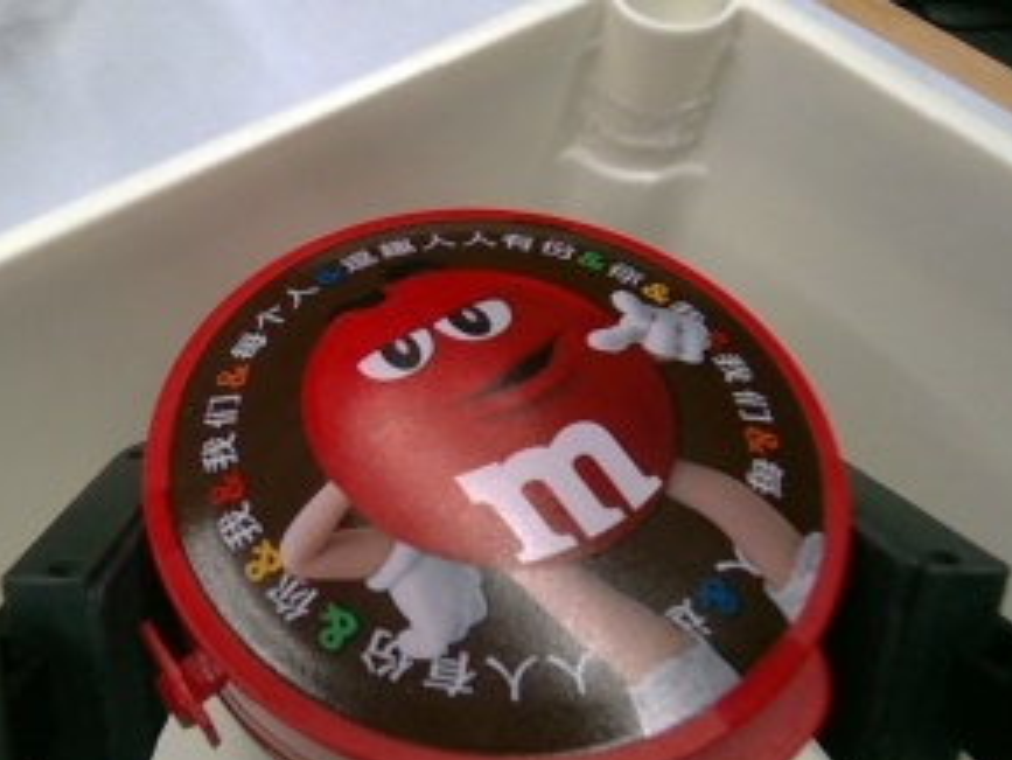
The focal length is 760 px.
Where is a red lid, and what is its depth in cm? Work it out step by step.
Pixel: (498, 495)
Opposite edges: (148, 520), (849, 520)
Span in the image = 849 − 148 = 701 px
Real span ≈ 5.8 cm
Depth = focal length × real span ÷ span in the image = 760 × 5.8 ÷ 701 = 6.3 cm
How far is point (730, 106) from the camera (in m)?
0.113
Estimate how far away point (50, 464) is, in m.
0.109
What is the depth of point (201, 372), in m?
0.069
